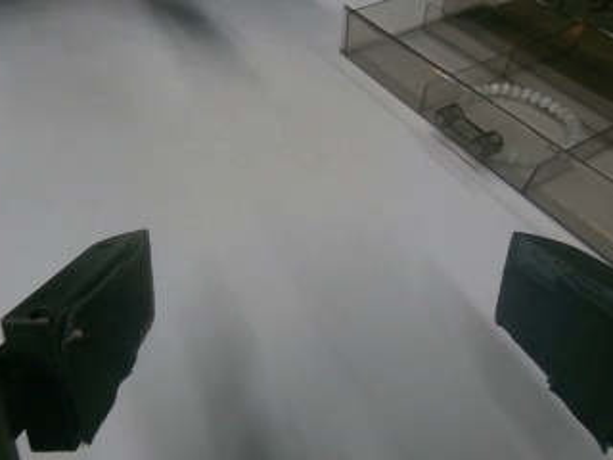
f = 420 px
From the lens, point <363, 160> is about 0.210 metres away.
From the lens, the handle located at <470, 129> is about 0.203 metres away.
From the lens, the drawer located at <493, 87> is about 0.252 metres away.
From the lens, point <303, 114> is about 0.233 metres away.
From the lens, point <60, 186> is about 0.192 metres away.
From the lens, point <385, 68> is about 0.243 metres away.
